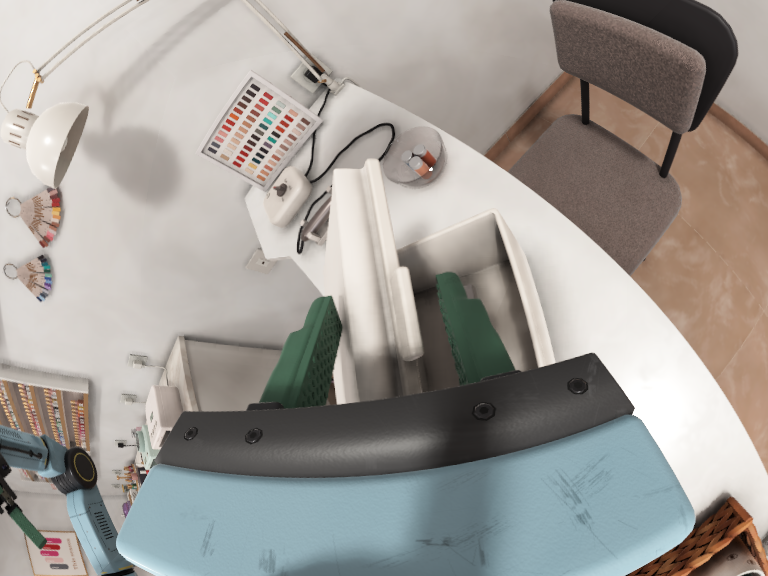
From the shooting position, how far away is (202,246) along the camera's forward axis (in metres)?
0.86

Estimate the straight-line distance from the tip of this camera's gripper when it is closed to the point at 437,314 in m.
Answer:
0.25

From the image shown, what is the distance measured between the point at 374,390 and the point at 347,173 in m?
0.12

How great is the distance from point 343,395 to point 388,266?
101 mm

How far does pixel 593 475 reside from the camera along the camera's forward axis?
0.115 ft

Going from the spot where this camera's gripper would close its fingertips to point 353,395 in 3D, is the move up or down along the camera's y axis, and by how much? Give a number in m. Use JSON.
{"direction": "down", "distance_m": 0.047}

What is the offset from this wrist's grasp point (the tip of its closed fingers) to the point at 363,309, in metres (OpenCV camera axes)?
(-0.011, 0.003, -0.011)

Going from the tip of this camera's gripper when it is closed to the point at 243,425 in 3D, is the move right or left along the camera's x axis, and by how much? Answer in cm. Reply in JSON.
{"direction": "left", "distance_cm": 3.5}

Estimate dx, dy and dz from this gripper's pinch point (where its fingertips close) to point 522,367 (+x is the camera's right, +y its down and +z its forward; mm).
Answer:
(153, 82, 163)

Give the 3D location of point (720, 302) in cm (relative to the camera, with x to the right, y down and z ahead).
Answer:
(116.7, 5.0, 61.5)

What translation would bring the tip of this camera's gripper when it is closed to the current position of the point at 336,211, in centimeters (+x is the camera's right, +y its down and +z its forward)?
(-2.8, -5.0, 1.5)

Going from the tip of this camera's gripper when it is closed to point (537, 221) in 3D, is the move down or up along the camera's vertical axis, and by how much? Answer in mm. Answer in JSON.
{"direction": "up", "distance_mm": 88}

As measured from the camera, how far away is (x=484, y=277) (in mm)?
364

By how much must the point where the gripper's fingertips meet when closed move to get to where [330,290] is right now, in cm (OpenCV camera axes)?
(-4.2, -0.5, 7.9)

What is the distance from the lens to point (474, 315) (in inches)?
4.19

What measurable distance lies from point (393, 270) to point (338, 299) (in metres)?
0.05

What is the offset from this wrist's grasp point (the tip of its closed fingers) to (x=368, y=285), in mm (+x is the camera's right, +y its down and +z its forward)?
(-9, -8, -6)

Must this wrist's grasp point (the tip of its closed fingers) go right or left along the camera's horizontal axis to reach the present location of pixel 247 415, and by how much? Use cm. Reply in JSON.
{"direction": "left", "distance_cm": 3.5}

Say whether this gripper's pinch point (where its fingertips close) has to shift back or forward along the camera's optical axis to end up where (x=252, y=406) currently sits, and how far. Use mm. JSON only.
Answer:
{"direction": "back", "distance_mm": 69}

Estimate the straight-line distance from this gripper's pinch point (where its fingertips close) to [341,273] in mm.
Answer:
28
